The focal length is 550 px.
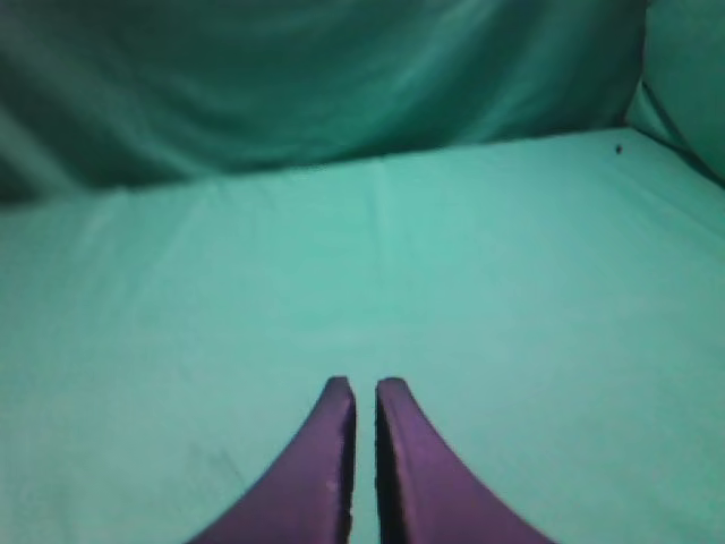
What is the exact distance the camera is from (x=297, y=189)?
71.2 cm

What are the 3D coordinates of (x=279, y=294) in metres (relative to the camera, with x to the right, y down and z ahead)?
(-0.078, 0.038, 0.506)

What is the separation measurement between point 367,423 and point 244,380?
110 millimetres

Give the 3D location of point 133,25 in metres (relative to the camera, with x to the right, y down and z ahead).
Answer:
(-0.285, -0.278, 0.688)

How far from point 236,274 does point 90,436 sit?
19.9cm

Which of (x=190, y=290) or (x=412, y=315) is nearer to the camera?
(x=412, y=315)

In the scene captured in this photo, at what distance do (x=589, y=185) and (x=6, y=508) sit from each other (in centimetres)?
55.7

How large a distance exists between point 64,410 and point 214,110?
0.45 meters

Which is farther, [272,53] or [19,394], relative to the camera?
[272,53]

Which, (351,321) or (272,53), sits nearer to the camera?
(351,321)

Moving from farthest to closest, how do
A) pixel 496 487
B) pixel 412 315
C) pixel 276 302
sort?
pixel 276 302
pixel 412 315
pixel 496 487

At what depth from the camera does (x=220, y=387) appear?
41.4 cm

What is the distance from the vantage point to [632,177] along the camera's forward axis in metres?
0.57

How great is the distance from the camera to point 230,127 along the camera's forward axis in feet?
2.51

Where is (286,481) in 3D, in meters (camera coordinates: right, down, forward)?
(-0.011, 0.031, 0.077)

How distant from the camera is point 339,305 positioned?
0.47m

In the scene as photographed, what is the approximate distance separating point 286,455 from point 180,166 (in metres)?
0.77

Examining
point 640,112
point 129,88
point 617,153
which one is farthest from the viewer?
point 129,88

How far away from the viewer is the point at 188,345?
468 millimetres

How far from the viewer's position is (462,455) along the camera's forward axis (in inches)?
12.58

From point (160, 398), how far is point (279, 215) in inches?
11.15

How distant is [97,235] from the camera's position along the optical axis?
0.71 metres

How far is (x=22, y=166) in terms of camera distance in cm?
80.3
